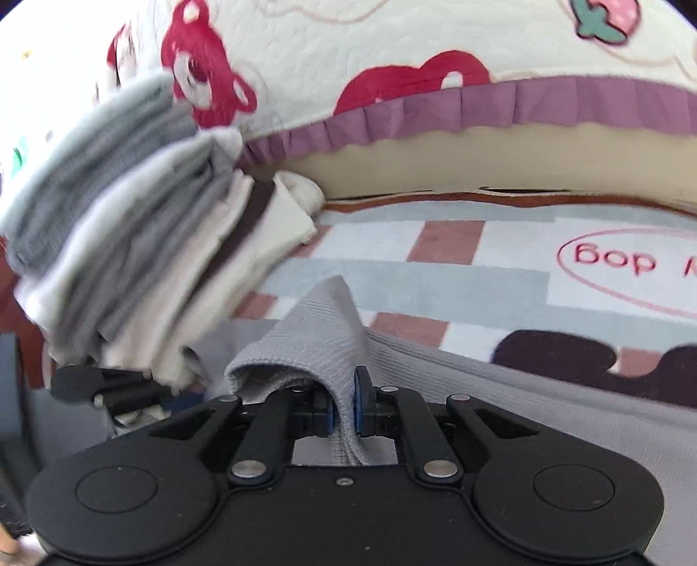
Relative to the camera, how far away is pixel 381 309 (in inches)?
10.87

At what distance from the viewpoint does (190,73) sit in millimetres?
380

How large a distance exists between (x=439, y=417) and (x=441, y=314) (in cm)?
16.8

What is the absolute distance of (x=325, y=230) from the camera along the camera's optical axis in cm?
41.0

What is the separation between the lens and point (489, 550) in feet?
0.117

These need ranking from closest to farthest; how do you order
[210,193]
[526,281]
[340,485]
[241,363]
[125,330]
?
1. [340,485]
2. [241,363]
3. [526,281]
4. [125,330]
5. [210,193]

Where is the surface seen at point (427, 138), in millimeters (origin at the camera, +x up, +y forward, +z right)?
(175, 309, 87)

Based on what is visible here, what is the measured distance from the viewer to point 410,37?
0.225m

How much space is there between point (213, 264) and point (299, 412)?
0.299 metres

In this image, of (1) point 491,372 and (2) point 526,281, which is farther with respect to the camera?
(2) point 526,281

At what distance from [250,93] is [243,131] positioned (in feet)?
0.242

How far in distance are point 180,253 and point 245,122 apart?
242mm

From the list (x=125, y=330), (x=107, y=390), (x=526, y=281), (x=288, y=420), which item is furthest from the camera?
(x=125, y=330)

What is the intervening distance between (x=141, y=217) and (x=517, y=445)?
0.341m

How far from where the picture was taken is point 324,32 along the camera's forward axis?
257 mm

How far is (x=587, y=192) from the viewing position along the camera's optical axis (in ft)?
0.800

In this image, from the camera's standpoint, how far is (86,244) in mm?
225

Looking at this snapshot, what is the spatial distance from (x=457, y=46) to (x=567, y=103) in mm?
109

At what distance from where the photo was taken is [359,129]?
343mm

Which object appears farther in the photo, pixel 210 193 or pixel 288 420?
pixel 210 193

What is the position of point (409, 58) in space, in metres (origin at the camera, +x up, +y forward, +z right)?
(0.233, 0.244, 0.062)

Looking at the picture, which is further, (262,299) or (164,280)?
(262,299)

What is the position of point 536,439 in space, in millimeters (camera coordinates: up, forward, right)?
(-31, 60, 43)
